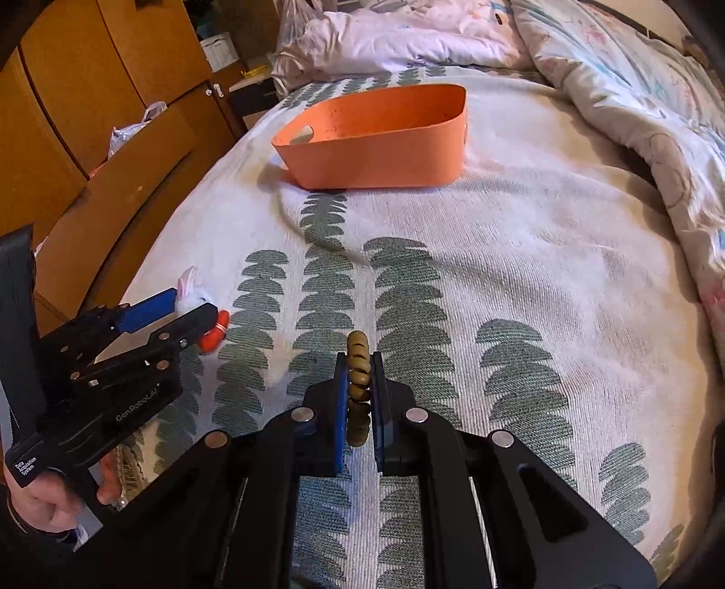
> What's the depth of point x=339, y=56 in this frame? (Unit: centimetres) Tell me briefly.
It's 49.6 centimeters away.
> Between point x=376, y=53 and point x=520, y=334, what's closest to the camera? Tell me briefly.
That's point x=520, y=334.
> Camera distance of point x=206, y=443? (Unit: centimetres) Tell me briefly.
Depth: 6.3 centimeters.
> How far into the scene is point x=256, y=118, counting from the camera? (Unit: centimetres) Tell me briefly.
It's 120.0 centimeters away.
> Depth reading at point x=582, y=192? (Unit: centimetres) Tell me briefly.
19.7 centimeters from the camera.
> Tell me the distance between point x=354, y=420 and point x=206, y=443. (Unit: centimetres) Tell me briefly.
The distance is about 6.1 centimeters.
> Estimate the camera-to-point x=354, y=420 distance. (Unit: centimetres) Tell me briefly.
I'd estimate 10.6 centimeters.
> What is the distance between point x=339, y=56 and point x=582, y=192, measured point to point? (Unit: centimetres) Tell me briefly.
approx 61.3 centimeters
